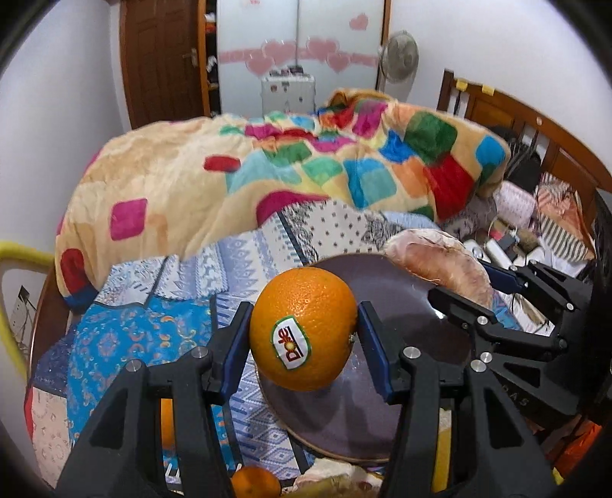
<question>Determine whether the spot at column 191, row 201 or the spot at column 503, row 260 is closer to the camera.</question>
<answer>the spot at column 191, row 201</answer>
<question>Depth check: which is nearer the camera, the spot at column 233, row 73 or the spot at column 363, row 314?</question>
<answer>the spot at column 363, row 314</answer>
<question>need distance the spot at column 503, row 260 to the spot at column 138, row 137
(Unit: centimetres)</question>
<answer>106.6 centimeters</answer>
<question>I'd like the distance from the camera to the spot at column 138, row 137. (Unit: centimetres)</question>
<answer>48.5 centimeters</answer>
